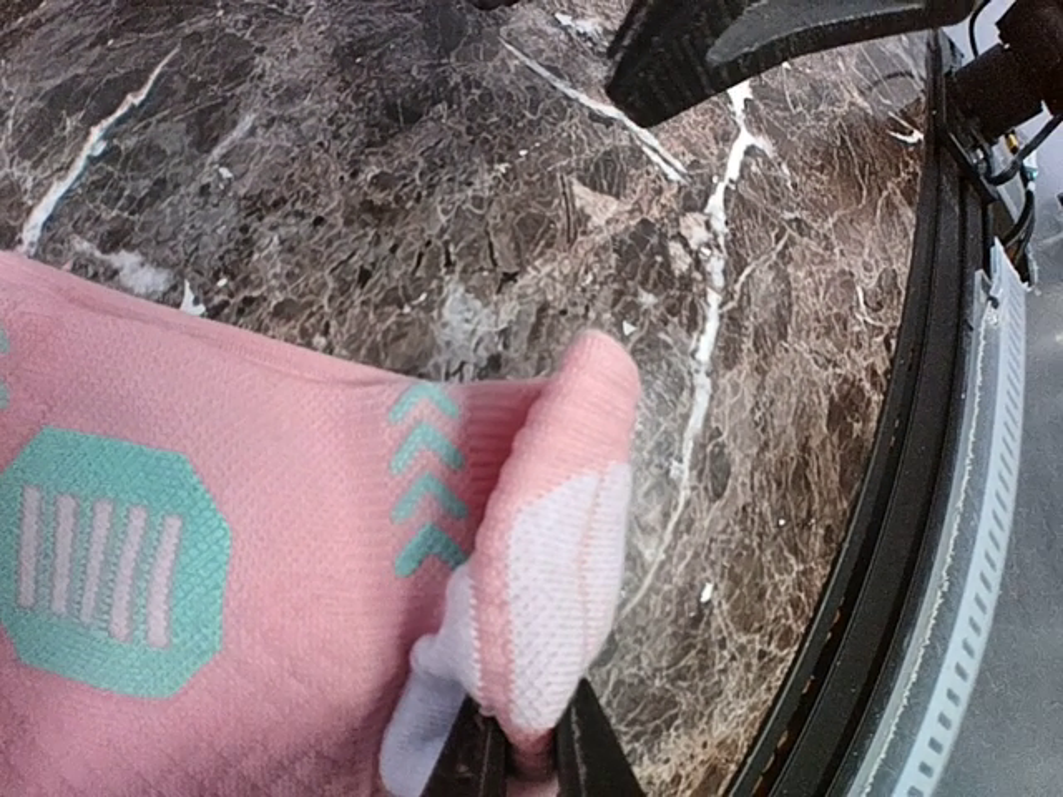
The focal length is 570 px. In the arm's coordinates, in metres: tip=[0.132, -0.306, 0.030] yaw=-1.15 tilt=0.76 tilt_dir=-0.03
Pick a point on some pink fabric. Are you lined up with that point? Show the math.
Pink fabric: at (289, 435)
Spot straight below the gripper: (486, 671)
Offset right in the picture: about -0.041 m
Offset up in the picture: about 0.046 m
Picture right, in the arm's axes = (cos(yaw), sin(yaw)) = (cos(-1.15), sin(-1.15)) = (0.408, -0.913)
Picture up, in the arm's axes = (-sin(yaw), cos(yaw)) = (0.913, 0.408)
Move = offset right * picture right + offset up * picture up = -0.041 * (0.408, -0.913) + 0.046 * (0.913, 0.408) = (0.025, 0.056) m
Goal = tip + move = (0.132, -0.306) + (0.025, 0.056) = (0.157, -0.250) m
Length of the move = sqrt(0.025^2 + 0.056^2) = 0.061 m
Lined up (within 0.02 m)? 0.061 >= 0.02, so no
